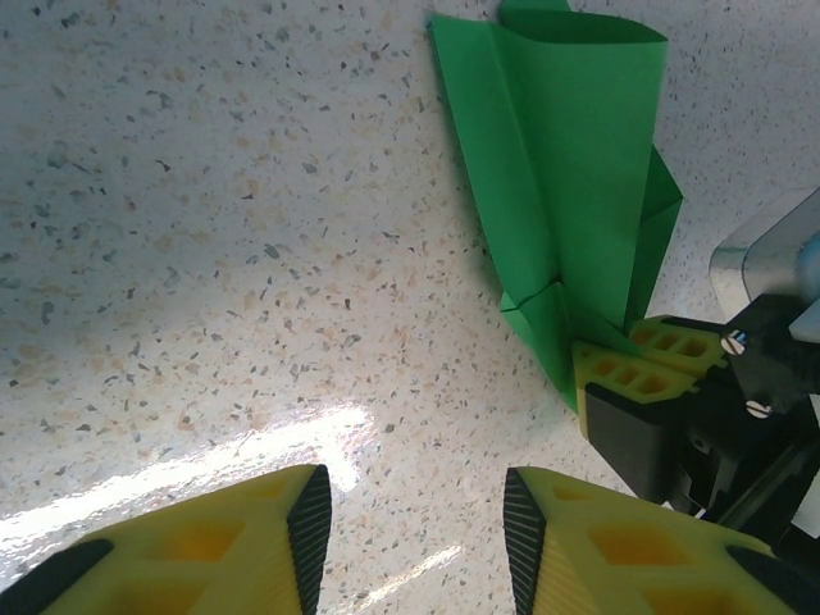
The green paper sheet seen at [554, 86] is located 135 mm from the end effector's fingertips.
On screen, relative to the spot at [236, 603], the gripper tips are higher.
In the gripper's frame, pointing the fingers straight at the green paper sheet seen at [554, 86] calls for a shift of 44 mm to the right and 63 mm up.
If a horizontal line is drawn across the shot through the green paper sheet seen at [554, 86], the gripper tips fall below it.
